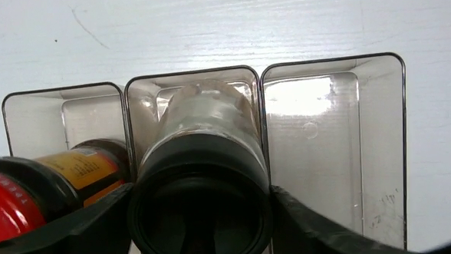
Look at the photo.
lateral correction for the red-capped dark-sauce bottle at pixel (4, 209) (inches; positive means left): 2.8
